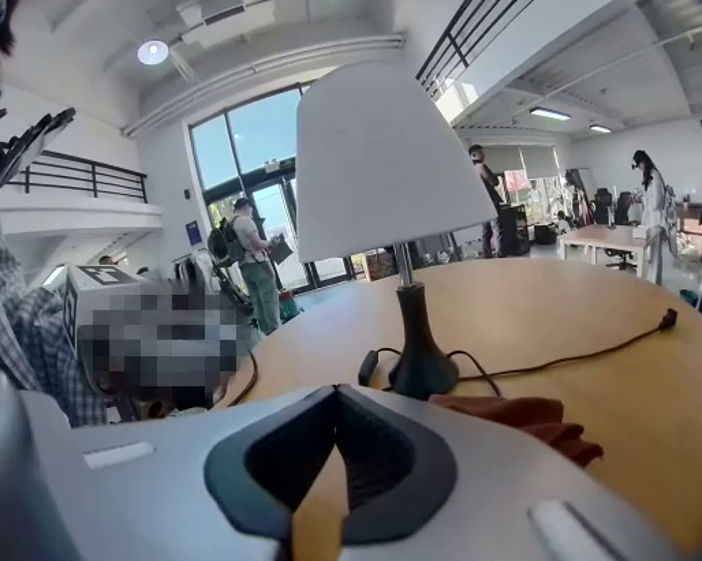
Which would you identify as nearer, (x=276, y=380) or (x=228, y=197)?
(x=276, y=380)

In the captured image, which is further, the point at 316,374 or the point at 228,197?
the point at 228,197

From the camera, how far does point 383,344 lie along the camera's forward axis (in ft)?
1.192

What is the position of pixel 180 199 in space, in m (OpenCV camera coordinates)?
(-3.208, -1.564, 3.078)

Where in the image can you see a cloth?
(534, 421)

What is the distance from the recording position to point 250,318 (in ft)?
10.654

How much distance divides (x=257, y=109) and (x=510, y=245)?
5519 mm

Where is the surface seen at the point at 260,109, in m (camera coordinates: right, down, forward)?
(-1.723, -3.351, 3.141)

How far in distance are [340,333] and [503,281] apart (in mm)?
429

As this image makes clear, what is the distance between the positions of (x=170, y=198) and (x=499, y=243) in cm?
620.8

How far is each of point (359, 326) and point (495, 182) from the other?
3132 millimetres

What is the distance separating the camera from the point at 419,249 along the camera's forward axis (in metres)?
3.666

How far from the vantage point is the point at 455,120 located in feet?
8.324

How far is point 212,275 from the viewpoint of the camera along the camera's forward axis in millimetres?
3230

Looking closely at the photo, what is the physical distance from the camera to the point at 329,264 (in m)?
3.964

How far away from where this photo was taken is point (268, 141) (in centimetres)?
331.8

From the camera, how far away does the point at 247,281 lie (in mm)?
2020

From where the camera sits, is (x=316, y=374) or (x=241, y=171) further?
(x=241, y=171)
